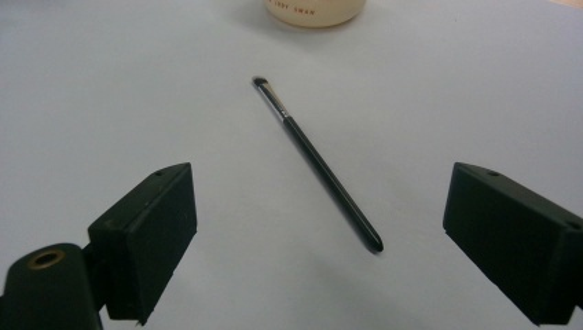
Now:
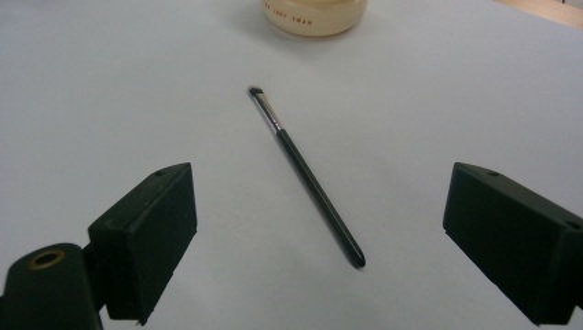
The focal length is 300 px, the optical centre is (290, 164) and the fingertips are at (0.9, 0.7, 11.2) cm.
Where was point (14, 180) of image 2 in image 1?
[15, 178]
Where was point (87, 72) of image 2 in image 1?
[88, 69]
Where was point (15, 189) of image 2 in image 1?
[16, 187]
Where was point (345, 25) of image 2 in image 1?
[348, 15]
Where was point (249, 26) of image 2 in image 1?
[251, 20]
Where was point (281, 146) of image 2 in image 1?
[289, 134]
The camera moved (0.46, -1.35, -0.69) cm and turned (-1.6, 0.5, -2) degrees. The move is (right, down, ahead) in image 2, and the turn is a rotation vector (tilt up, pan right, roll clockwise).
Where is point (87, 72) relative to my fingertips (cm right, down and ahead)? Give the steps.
Match in image 1: (88, 69)
Lens distortion: small
Without the rotation = (88, 69) rotated by (1.6, -0.5, 2) degrees = (86, 52)
Shift in y = 52 − 72 = -20 px
Pixels from centre = 52 − 164 = -112 px
Depth = (focal length × move down − pixels from centre × move ahead) ÷ shift = (300 × (-1.35) − (-112) × (-0.69)) ÷ (-20) = (-405 − 77.28) ÷ (-20) = -482.28 ÷ (-20) = 24.1 cm
Right of the camera ≈ -16.5 cm
Down from the camera ≈ -7.5 cm
Offset = (right, down, depth) − fingertips = (-16.5, -7.5, 24.1) − (0.9, 0.7, 11.2) = (-17.4, -8.2, 12.9) cm
Would closing now pinch that exact spot? no
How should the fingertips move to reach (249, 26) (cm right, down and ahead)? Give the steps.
Match in image 1: (251, 20)
Lens distortion: small
Without the rotation = (251, 20) rotated by (1.6, -0.5, 2) degrees = (253, 8)
Shift in y = 8 − 26 = -18 px
Pixels from centre = 8 − 164 = -156 px
Depth = (focal length × move down − pixels from centre × move ahead) ÷ shift = (300 × (-1.35) − (-156) × (-0.69)) ÷ (-18) = (-405 − 107.64) ÷ (-18) = -512.64 ÷ (-18) = 28.5 cm
Right of the camera = (x − centre x) × depth ÷ focal length = (249 − 290) × 28.5 ÷ 300 = -3.9 cm
Down from the camera = (y − centre y) × depth ÷ focal length = (26 − 164) × 28.5 ÷ 300 = -13.1 cm
Offset = (right, down, depth) − fingertips = (-3.9, -13.1, 28.5) − (0.9, 0.7, 11.2) = (-4.8, -13.8, 17.3) cm
Would closing now pinch that exact spot? no
